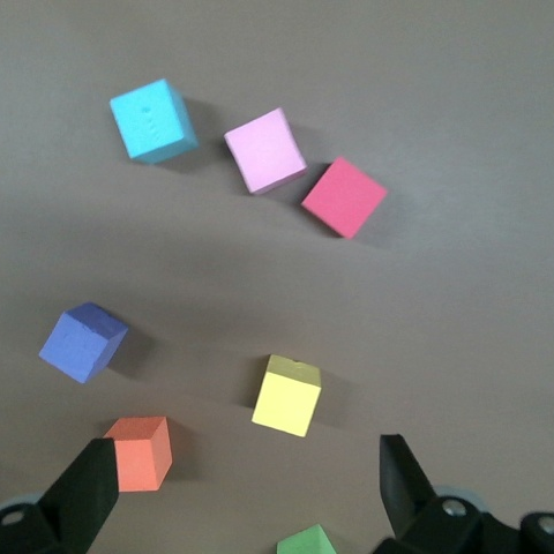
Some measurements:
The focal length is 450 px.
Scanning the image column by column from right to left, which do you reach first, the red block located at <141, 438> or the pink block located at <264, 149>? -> the pink block
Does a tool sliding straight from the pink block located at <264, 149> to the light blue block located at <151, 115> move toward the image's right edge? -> no
